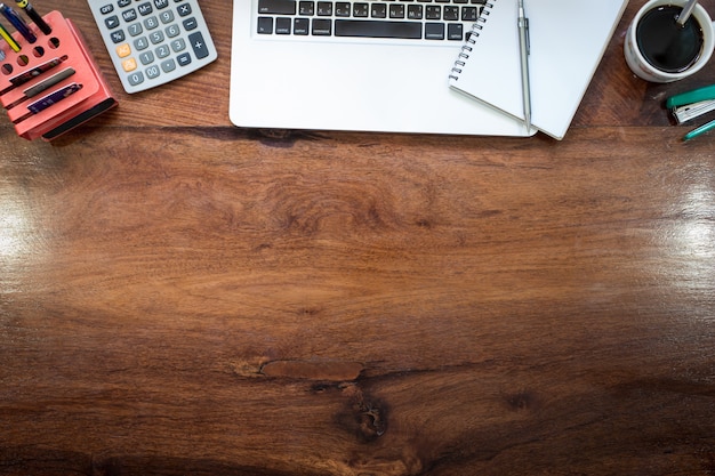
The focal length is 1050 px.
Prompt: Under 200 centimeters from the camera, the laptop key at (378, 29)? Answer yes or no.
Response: yes

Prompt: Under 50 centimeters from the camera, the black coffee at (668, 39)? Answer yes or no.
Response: no

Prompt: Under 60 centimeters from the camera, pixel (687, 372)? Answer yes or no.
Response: no

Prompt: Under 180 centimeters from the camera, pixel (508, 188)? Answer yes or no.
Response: yes

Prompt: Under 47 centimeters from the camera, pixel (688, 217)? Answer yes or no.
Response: no

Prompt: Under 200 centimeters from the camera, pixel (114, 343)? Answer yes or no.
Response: yes

